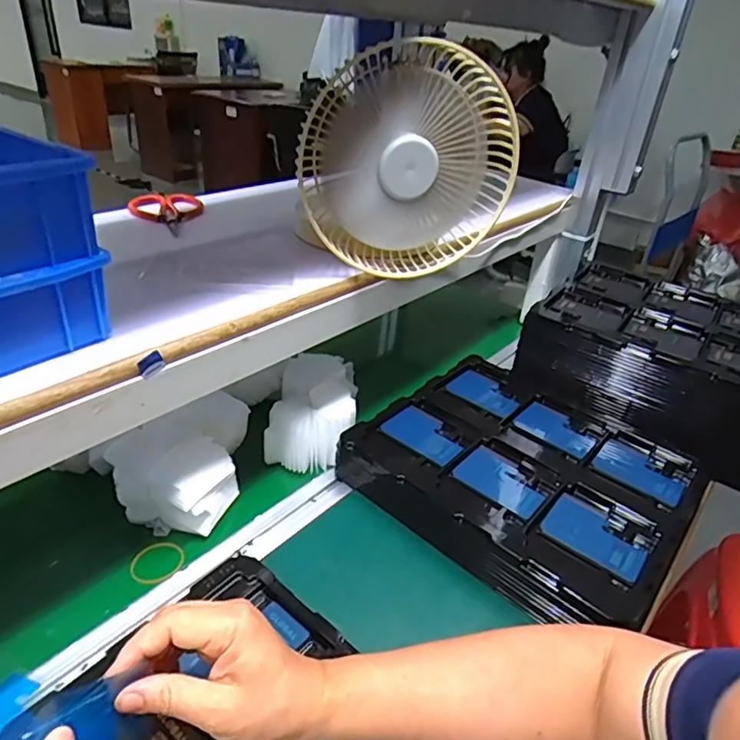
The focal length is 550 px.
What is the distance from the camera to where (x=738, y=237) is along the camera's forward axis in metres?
2.280

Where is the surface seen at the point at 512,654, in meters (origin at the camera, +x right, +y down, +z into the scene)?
(0.096, 0.192, 0.371)

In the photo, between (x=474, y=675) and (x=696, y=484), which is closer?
(x=474, y=675)

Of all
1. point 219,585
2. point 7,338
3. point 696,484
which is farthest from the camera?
point 696,484

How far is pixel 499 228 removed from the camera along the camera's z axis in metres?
0.733

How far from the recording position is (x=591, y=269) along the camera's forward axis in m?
0.877

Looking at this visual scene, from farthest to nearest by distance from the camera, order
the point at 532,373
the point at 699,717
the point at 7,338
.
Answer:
the point at 532,373 → the point at 7,338 → the point at 699,717

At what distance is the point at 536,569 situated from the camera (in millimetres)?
474

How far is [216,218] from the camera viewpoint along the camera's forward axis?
640 mm

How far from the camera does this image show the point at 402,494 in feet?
1.812

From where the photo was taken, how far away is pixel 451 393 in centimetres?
69.4

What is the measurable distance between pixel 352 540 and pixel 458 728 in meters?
0.209

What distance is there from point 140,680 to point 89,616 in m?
0.179

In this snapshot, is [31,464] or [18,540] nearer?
[31,464]

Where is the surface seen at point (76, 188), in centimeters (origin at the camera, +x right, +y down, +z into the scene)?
(-17.5, -10.8, 32.7)

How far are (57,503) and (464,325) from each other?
2.508 feet

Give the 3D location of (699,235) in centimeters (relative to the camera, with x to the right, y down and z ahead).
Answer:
(134.8, -55.1, 225.1)

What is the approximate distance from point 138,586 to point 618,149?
895 millimetres

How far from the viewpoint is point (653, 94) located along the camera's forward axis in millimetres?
765

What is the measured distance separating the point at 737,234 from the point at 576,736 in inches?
98.31

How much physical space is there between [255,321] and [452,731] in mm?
320

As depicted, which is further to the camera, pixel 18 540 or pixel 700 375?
pixel 700 375

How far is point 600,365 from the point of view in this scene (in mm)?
689
